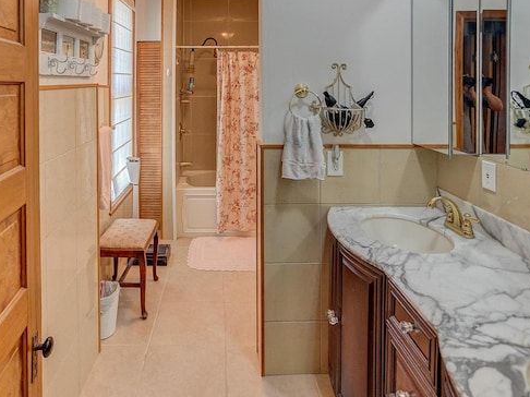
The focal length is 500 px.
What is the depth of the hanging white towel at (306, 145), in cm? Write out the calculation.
Endpoints: (305, 116), (303, 179)
Physical size ≈ 29.5 cm
Apparent size = sqrt((305 - 303)^2 + (179 - 116)^2) = 63 px
Depth = focal length * physical size / apparent size = 500 * 29.5 / 63 = 234.1 cm
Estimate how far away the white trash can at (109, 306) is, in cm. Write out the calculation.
Endpoints: (110, 280), (108, 338)
Physical size ≈ 35.1 cm
Apparent size = sqrt((110 - 108)^2 + (338 - 280)^2) = 58 px
Depth = focal length * physical size / apparent size = 500 * 35.1 / 58 = 302.6 cm
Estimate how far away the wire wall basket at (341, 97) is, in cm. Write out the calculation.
Endpoints: (342, 63), (342, 136)
Physical size ≈ 34.6 cm
Apparent size = 136 - 63 = 73 px
Depth = focal length * physical size / apparent size = 500 * 34.6 / 73 = 237.0 cm
